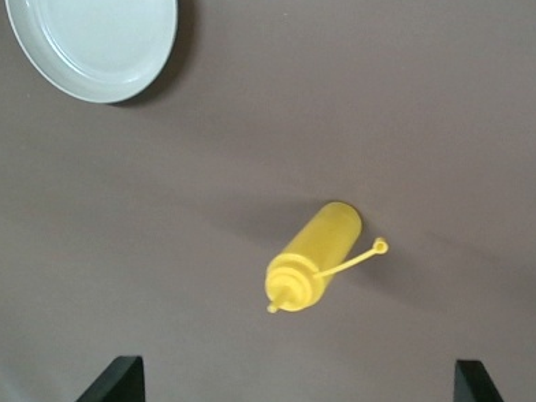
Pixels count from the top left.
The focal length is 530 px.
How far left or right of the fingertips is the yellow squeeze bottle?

Left 0.016 m.

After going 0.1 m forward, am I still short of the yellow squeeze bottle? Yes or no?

Yes.

